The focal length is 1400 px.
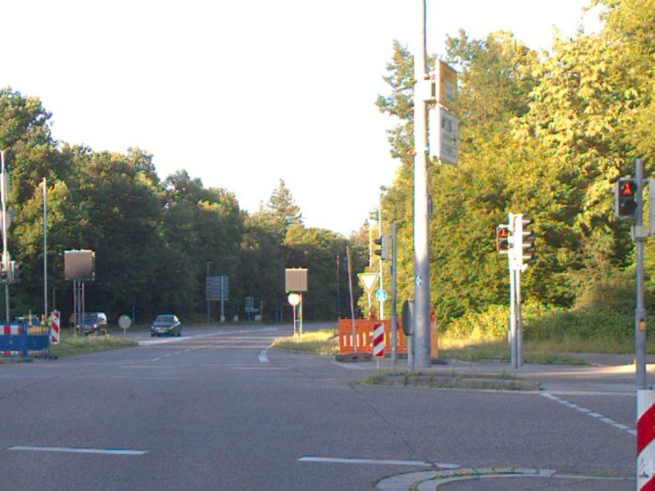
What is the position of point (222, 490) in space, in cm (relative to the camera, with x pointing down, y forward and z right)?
(183, 1092, -82)

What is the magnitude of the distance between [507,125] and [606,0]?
865 cm

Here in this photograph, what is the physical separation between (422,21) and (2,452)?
74.8ft

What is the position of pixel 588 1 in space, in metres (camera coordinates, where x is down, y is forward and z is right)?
(-11.47, 70.96, 12.81)

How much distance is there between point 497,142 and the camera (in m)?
65.3

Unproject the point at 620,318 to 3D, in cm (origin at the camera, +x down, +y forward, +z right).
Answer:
(246, 4963, 1016)

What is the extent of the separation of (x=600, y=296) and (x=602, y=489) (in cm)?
4749

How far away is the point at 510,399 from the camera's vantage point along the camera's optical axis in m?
19.9

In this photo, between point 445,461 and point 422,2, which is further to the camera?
point 422,2

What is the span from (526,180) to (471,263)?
430 centimetres

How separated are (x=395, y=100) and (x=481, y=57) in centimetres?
531

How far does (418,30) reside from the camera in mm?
34630

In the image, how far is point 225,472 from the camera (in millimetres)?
12069

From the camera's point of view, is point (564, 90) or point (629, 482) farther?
point (564, 90)

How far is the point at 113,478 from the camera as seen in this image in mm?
11690

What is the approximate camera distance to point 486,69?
77815mm

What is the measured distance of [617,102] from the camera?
223ft

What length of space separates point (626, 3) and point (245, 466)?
191 ft

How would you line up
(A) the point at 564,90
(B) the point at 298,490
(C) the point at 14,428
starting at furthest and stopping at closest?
1. (A) the point at 564,90
2. (C) the point at 14,428
3. (B) the point at 298,490

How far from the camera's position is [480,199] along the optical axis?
208 ft

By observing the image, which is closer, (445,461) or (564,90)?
(445,461)

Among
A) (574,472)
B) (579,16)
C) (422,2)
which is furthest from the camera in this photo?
(579,16)

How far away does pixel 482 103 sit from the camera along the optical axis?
259 feet
